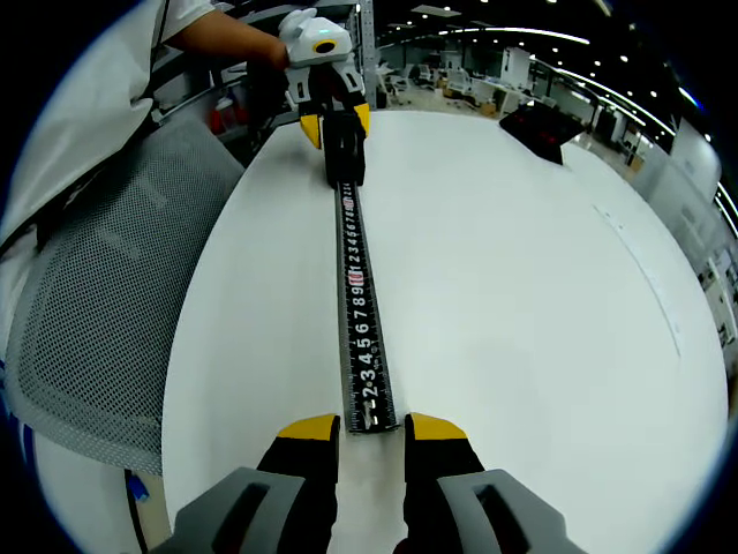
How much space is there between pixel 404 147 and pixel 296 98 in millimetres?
177

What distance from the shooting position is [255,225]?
23.4 centimetres

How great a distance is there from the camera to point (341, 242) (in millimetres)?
204

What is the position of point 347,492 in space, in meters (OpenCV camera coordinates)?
(-0.014, 0.117, 0.108)

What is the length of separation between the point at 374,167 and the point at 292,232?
0.147 meters

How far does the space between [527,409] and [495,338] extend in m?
0.058

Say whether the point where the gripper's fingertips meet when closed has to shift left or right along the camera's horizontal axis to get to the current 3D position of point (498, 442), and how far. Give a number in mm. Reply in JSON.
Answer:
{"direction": "right", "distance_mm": 77}

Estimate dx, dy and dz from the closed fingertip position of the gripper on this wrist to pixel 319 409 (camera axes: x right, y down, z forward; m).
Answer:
(-0.036, 0.010, 0.012)

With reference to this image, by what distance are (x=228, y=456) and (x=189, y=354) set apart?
88mm

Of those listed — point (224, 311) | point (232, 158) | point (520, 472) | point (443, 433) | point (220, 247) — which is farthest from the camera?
point (232, 158)

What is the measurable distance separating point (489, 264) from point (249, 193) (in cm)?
29.6

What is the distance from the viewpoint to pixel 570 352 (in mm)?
147

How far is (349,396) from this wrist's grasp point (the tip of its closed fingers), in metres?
0.018

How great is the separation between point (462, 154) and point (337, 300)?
314 mm

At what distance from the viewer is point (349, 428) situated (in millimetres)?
120

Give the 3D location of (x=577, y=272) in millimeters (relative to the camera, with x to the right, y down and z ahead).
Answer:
(218, -22, 191)

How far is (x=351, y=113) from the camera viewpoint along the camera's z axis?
227 millimetres

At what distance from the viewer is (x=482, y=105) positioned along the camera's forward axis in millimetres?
2711

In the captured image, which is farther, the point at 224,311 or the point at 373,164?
the point at 373,164

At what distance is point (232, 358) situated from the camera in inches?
6.09

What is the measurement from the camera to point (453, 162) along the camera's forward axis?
301 millimetres

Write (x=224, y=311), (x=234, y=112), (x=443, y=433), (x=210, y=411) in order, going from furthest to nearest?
1. (x=234, y=112)
2. (x=224, y=311)
3. (x=210, y=411)
4. (x=443, y=433)

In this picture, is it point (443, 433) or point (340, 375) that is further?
point (340, 375)

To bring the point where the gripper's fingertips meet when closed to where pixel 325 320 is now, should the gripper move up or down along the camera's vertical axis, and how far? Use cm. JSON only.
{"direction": "up", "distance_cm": 4.2}

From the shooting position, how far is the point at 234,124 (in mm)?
873

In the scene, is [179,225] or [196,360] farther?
[179,225]

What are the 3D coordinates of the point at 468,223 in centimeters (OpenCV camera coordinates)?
(9.8, -7.1, 22.6)
